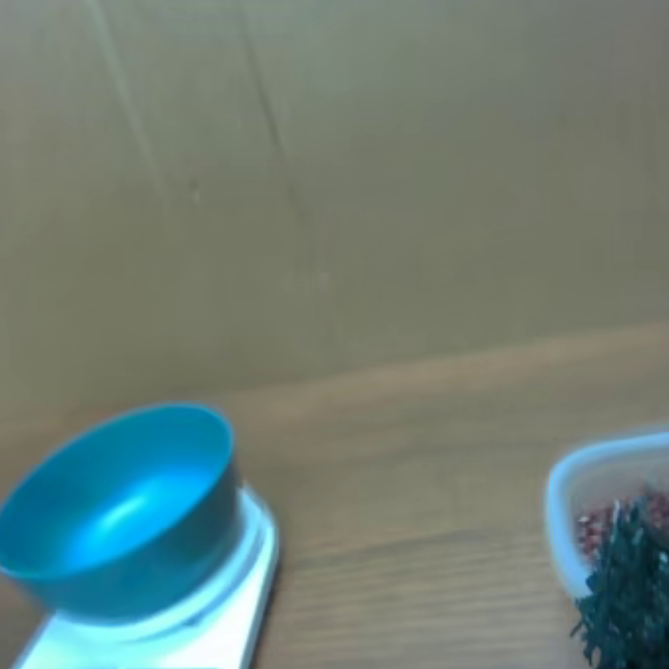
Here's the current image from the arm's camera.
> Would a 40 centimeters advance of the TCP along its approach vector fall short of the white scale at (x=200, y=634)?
no
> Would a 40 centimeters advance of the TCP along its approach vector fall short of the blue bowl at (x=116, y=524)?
no
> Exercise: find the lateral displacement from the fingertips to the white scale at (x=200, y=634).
It comes to 6 centimeters to the left.
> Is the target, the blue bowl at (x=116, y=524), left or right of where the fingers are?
Left, as far as I can tell.
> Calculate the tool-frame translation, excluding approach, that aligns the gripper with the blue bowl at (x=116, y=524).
Shift 13 centimeters to the left and 28 centimeters down.
